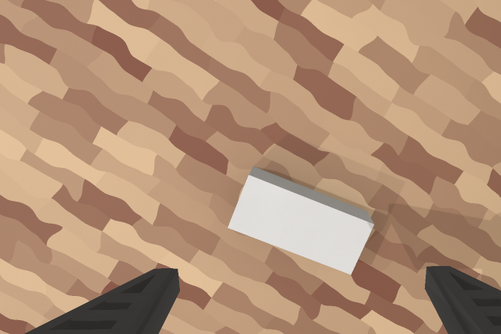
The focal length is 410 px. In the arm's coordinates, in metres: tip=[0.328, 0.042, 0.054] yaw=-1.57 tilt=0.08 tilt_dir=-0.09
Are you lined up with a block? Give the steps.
Block: pixel (301, 221)
Going straight down, the gripper lands at: (300, 173)
Gap right in the picture ≈ 0.000 m
Gap up in the picture ≈ -0.021 m
Picture right, in the arm's axes = (cos(yaw), sin(yaw)) = (cos(-1.57), sin(-1.57)) = (0.001, -1.000)
Picture up, in the arm's axes = (-sin(yaw), cos(yaw)) = (1.000, 0.001)
Move = gap right · picture right + gap up · picture up = 0.000 · (0.001, -1.000) + (-0.021) · (1.000, 0.001) = (-0.021, 0.000) m
Target = tip + move = (0.328, 0.042) + (-0.021, 0.000) = (0.307, 0.042) m
Length of the move = √((-0.021)² + 0.000²) = 0.021 m
Lined up (within 0.02 m)? 0.021 ≥ 0.02, so no
